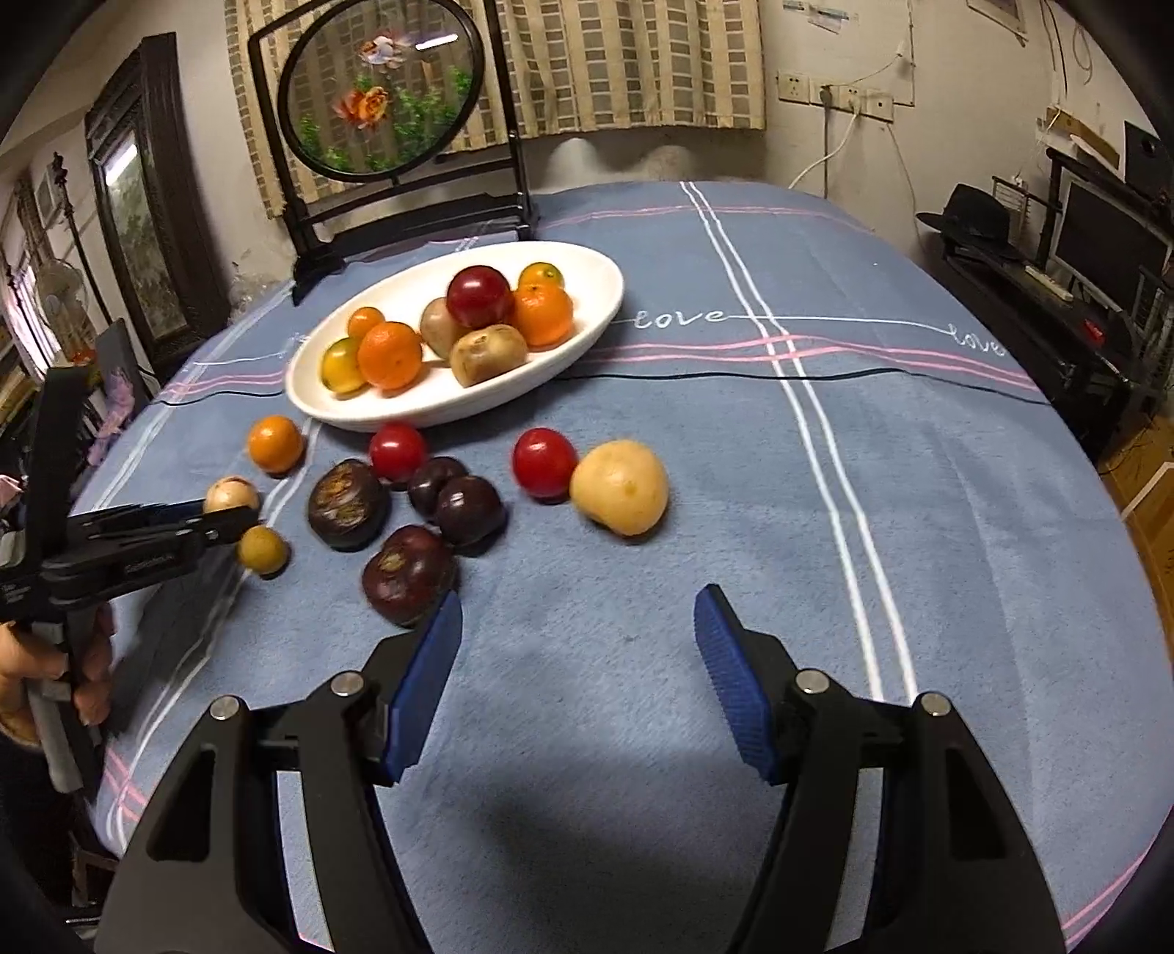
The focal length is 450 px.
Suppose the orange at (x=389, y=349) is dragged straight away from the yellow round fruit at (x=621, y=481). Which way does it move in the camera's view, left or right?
left
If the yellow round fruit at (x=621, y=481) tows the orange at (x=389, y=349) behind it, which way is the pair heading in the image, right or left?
right
